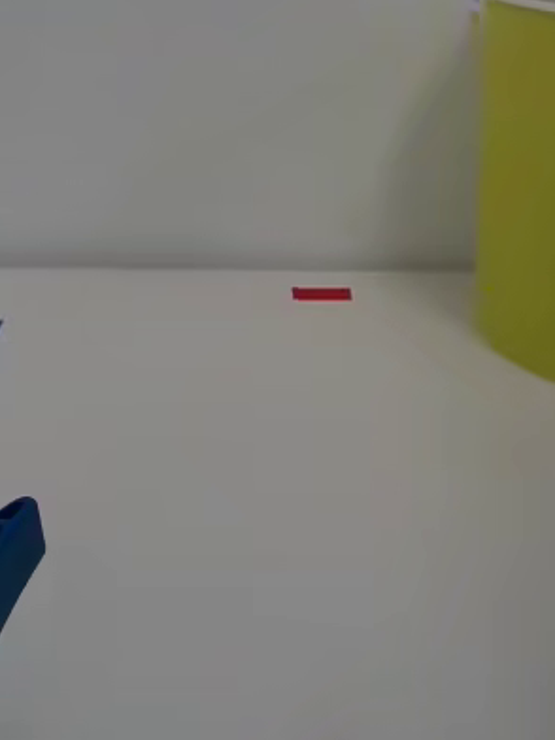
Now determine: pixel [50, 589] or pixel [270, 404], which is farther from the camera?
Pixel [270, 404].

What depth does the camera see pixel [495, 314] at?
49.5cm.

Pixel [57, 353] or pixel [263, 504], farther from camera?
Pixel [57, 353].

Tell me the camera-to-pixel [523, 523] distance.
38.0cm.

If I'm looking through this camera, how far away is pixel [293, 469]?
41.7cm.

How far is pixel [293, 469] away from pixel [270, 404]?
6.1cm.

